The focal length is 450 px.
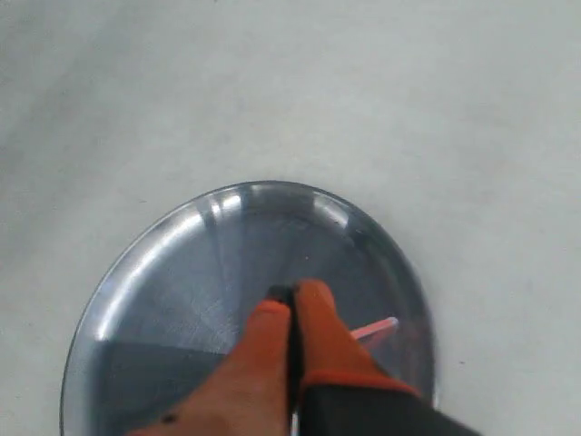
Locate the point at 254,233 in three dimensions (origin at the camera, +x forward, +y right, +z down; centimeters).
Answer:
(35.1, -2.7, 2.8)

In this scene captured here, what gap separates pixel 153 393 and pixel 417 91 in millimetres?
308

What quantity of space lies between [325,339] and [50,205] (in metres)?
0.43

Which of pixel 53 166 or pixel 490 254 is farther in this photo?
pixel 53 166

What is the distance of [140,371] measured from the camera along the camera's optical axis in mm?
329

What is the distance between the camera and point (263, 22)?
473mm

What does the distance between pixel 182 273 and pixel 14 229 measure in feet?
0.68

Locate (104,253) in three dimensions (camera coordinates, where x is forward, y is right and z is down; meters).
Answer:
(0.395, -0.162, 0.049)

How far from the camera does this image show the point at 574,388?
250 mm

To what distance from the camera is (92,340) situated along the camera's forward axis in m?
0.35

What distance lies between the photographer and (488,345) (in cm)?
27.3

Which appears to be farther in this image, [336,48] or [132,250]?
[336,48]

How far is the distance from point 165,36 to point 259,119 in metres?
0.19

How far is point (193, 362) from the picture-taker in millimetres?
321

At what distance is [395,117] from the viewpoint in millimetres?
367

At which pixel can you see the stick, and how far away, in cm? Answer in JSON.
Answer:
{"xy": [375, 328], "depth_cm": 29.3}

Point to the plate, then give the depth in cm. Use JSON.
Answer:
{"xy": [135, 264], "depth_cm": 36.3}

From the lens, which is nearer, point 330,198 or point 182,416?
point 182,416

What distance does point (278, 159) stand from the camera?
0.39 m
